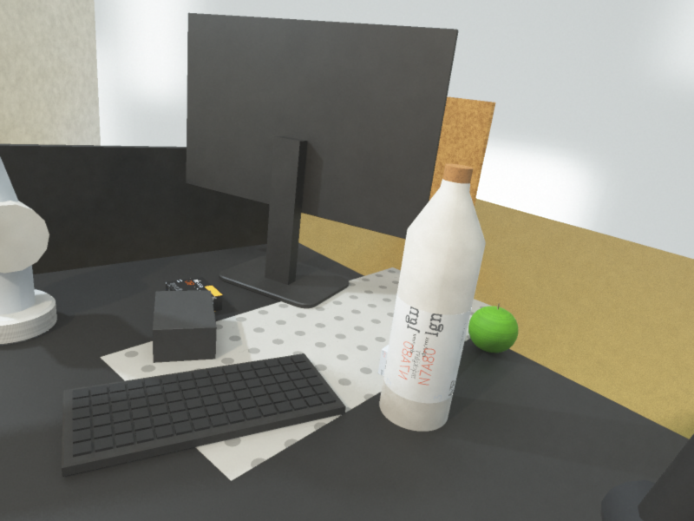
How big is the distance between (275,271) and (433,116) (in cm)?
40.9

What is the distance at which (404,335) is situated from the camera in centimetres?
57.1

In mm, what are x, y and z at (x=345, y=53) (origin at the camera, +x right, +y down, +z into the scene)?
(-2, -338, 812)

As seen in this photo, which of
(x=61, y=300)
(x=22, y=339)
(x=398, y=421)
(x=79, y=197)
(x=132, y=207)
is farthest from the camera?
(x=132, y=207)

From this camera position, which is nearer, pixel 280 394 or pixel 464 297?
pixel 464 297

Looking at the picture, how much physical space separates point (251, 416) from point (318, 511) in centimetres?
13.7

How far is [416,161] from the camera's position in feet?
2.62

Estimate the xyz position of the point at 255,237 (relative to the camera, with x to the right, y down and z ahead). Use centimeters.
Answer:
(-23.6, -5.9, 128.3)

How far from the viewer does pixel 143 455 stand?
500 millimetres

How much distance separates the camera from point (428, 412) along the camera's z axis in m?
0.59

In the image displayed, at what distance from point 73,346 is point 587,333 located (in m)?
2.48

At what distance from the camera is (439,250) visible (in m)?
0.52

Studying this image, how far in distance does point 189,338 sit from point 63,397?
0.16 metres

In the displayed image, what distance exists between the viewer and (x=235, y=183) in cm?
98.5

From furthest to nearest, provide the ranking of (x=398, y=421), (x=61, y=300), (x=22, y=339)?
(x=61, y=300), (x=22, y=339), (x=398, y=421)

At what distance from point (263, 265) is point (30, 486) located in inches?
24.46

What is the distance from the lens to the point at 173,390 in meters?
0.59

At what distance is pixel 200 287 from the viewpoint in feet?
2.78

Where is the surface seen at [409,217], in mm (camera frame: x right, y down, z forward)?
(103, -71, 827)

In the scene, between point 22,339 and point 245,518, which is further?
point 22,339

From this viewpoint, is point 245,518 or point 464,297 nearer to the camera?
point 245,518

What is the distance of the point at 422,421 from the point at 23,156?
0.83m

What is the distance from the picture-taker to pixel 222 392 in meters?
0.60
